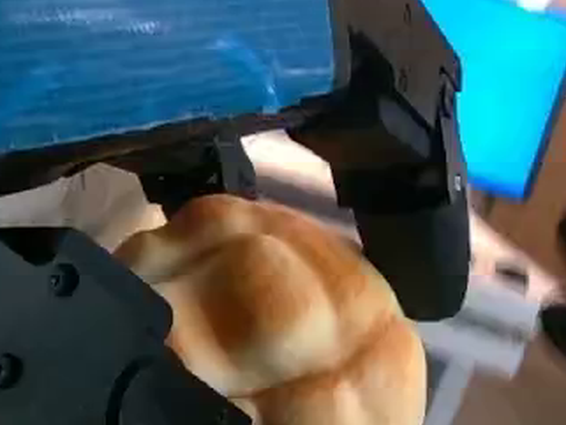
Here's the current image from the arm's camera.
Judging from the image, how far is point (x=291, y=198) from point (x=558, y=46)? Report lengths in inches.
21.3 inches

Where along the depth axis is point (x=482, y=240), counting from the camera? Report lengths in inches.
56.9 inches

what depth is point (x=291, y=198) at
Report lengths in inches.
50.4 inches

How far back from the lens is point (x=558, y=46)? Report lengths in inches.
46.1 inches

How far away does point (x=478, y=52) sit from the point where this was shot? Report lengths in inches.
46.6 inches

